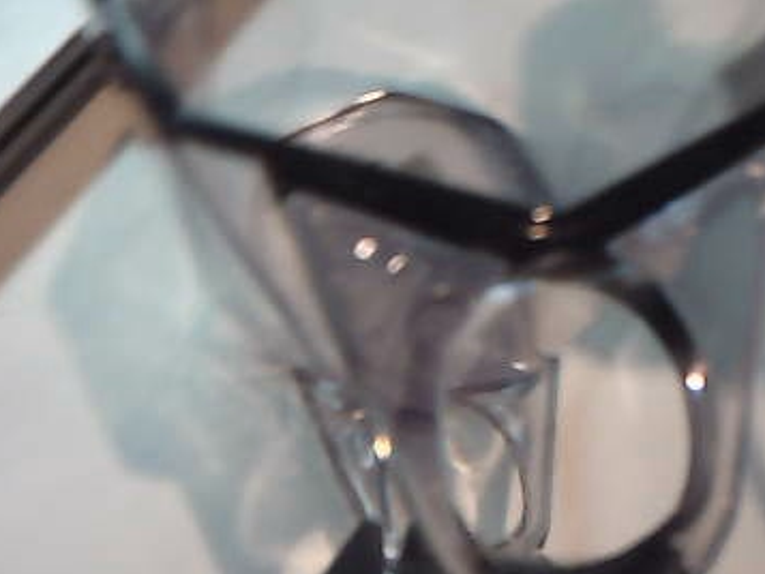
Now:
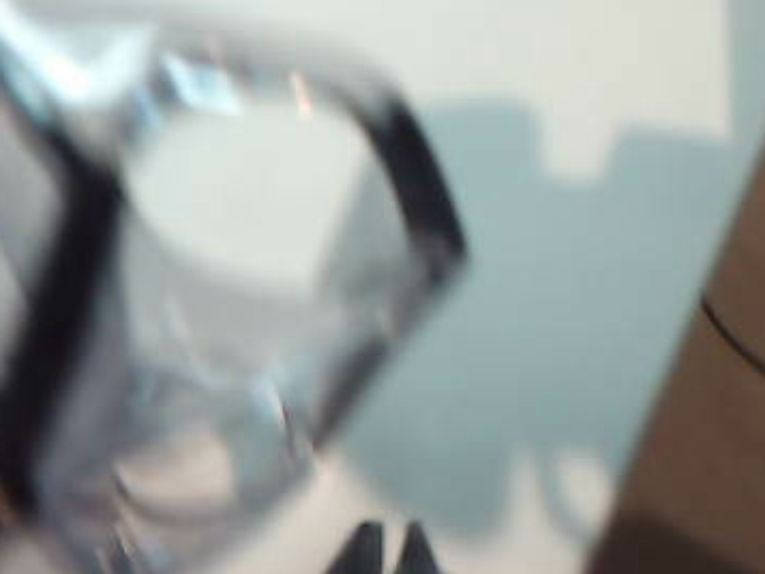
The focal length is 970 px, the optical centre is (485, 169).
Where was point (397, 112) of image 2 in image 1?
out of view
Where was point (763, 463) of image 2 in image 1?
out of view
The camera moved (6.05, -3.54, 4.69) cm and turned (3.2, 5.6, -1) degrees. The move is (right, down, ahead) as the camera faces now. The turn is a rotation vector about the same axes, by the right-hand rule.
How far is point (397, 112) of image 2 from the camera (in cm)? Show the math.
Same point in image 1: out of view, so can't triangulate
Estimated depth ≈ 19.1 cm
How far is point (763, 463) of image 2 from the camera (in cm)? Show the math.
Same point in image 1: out of view, so can't triangulate
Estimated depth ≈ 95.0 cm
